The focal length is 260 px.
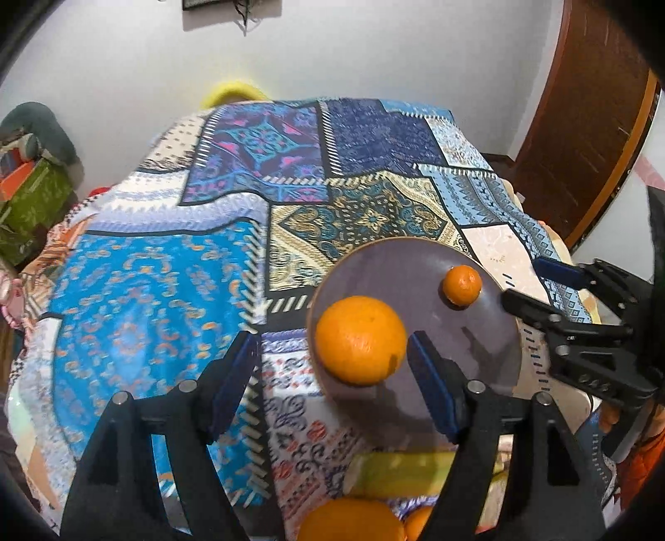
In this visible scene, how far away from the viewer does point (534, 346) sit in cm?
20.7

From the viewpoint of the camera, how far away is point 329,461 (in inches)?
5.58

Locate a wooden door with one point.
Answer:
(582, 124)

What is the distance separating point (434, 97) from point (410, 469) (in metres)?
1.61

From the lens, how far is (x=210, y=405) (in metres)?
0.06

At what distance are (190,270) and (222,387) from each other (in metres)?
0.18

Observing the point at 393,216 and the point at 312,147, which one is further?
the point at 312,147

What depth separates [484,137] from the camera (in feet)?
4.86

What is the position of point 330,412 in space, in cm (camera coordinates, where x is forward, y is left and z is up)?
(16.3, 0.2, -10.3)

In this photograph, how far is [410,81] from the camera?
105.2 cm

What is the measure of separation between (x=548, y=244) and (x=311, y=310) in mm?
371

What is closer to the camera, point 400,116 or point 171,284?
point 171,284

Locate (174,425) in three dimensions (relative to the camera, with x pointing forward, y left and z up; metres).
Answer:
(0.051, 0.045, -0.044)

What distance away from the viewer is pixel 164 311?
182 millimetres

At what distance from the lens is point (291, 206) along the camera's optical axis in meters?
0.29

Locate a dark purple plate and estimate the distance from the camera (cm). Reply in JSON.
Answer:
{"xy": [416, 266], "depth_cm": 24.0}

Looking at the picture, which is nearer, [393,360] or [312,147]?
[393,360]

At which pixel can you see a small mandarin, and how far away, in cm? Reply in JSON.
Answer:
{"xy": [461, 284], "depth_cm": 20.4}

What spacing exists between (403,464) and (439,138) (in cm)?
49.4

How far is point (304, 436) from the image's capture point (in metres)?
0.15

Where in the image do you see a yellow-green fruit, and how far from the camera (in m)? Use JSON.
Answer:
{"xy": [399, 472], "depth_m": 0.117}
